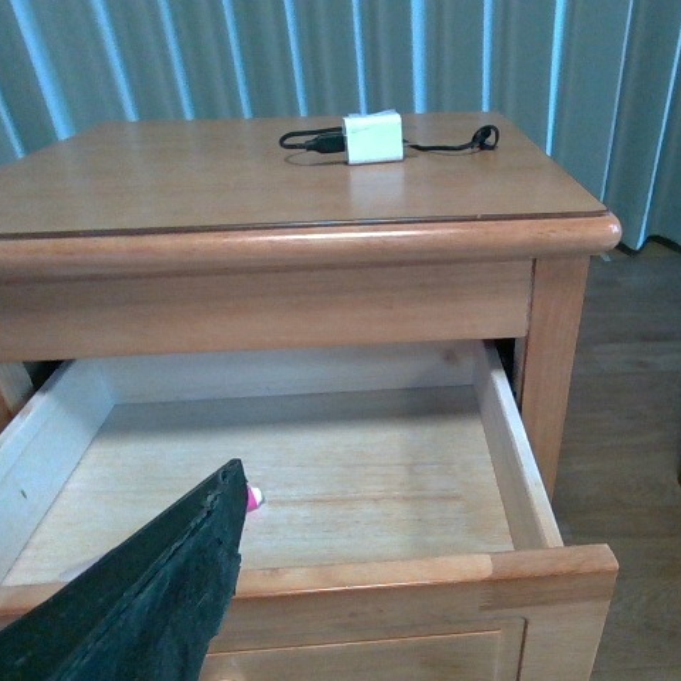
Input: Give the pixel coordinates of the drawer.
Output: <514, 467>
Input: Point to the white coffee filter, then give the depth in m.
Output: I don't see any white coffee filter in this image.
